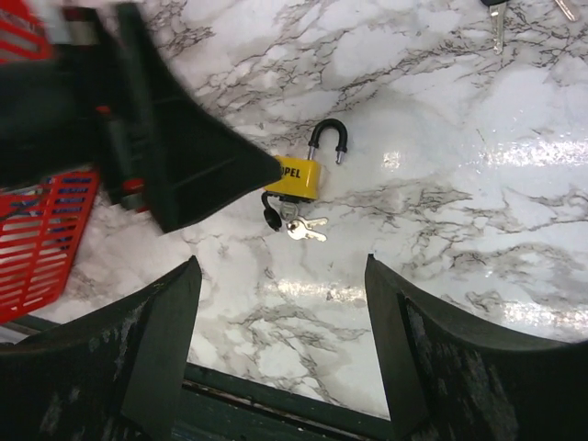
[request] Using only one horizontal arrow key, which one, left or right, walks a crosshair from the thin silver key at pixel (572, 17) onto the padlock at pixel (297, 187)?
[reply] left
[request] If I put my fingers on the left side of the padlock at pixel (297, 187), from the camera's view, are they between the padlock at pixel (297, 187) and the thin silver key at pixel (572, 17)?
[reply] no
